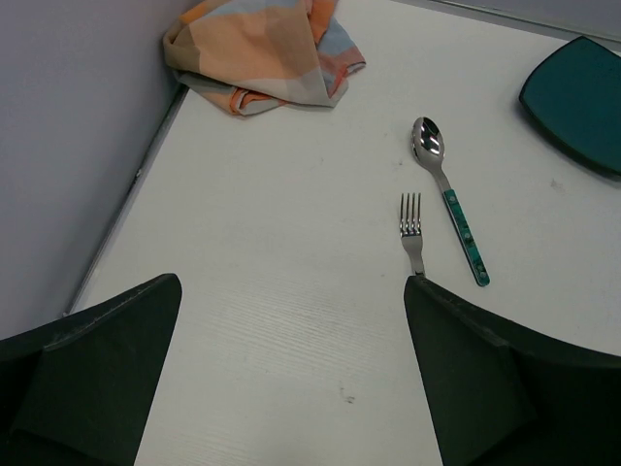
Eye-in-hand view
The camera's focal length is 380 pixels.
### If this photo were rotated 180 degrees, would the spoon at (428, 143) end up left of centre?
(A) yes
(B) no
(A)

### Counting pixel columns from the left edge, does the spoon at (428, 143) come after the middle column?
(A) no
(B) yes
(B)

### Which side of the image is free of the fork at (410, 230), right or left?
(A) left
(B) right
(A)

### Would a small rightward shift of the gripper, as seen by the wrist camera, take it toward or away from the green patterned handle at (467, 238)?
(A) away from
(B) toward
(B)

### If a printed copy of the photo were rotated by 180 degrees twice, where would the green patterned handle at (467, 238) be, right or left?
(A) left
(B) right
(B)

